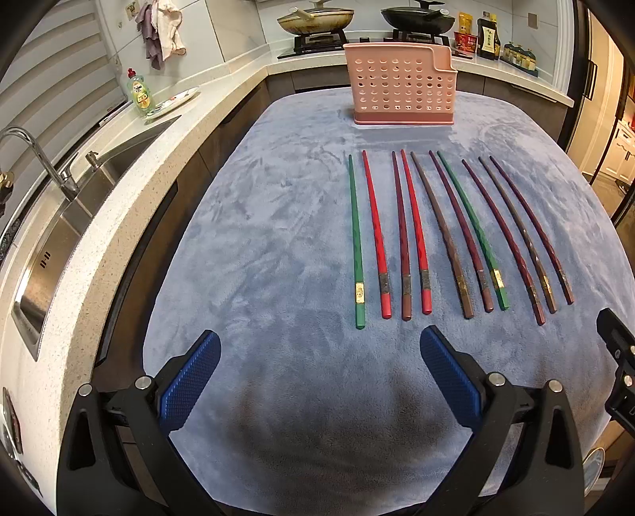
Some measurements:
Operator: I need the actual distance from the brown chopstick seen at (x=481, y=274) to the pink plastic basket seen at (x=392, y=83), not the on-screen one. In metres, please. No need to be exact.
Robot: roughly 0.31 meters
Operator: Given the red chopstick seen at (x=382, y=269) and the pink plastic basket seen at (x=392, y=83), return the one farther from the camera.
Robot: the pink plastic basket
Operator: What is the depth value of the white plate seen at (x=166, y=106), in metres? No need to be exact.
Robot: roughly 0.56 meters
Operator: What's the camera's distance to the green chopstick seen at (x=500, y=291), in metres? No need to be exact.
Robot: roughly 0.17 meters
